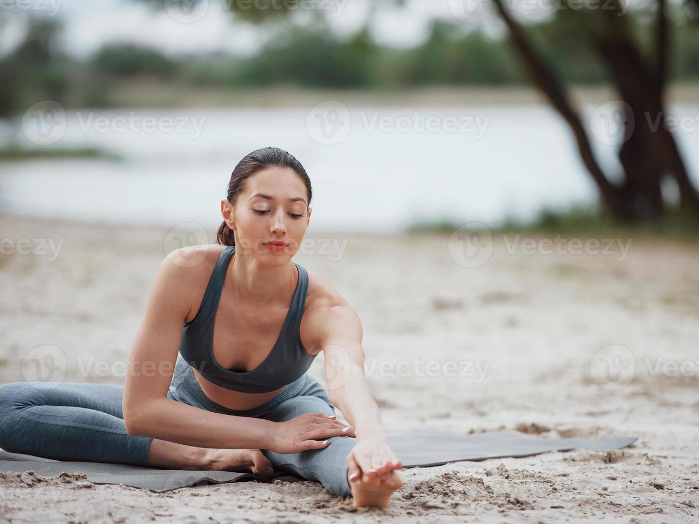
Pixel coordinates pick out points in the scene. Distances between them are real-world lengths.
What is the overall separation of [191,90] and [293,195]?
126 ft

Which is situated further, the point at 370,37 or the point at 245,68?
the point at 245,68

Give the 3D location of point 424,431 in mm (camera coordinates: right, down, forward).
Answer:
(327, 738, 6681)

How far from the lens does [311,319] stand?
4.97 meters

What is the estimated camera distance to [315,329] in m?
4.94

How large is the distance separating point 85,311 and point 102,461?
5916 mm

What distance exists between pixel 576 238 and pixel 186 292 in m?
13.5

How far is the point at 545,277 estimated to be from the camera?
14.2 meters

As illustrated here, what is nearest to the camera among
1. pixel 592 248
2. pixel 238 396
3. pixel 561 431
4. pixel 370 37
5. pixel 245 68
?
pixel 238 396

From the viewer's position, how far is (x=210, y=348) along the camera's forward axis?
4899 millimetres

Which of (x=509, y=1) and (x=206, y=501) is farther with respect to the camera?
(x=509, y=1)

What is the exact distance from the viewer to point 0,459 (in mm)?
5176

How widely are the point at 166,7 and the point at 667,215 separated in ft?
21.0

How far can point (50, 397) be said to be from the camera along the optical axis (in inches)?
213

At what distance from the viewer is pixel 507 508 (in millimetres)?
4523

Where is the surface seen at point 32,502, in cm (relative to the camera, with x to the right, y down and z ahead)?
(-88, 67, 428)

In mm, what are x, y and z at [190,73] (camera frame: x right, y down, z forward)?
(-4434, -5245, 42671)

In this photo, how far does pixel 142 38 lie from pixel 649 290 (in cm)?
2664

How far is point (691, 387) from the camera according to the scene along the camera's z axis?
8318 mm

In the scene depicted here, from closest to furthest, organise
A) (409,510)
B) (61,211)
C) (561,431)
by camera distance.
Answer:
1. (409,510)
2. (561,431)
3. (61,211)

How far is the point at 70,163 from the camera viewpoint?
4796cm

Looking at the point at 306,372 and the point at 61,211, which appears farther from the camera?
the point at 61,211

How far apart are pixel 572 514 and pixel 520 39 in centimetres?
1367
